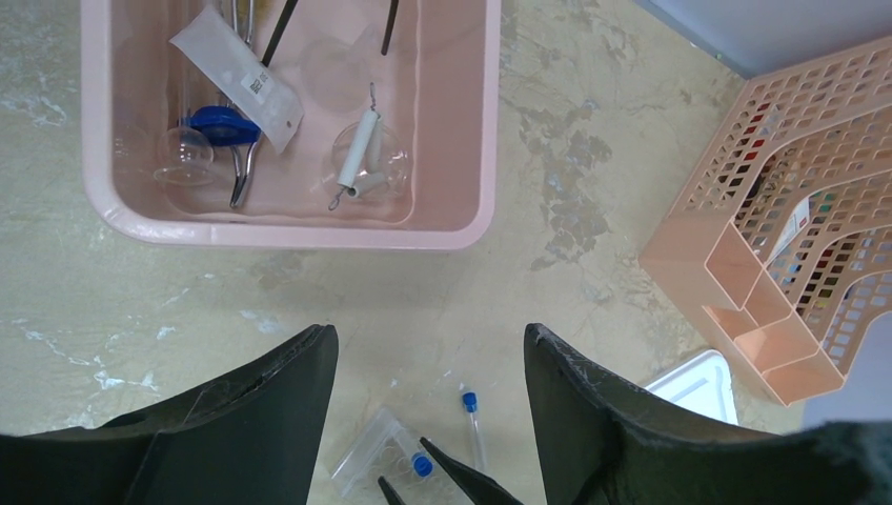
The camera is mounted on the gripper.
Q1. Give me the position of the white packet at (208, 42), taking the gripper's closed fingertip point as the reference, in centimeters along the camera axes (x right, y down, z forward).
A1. -15.4, -16.7, 14.9

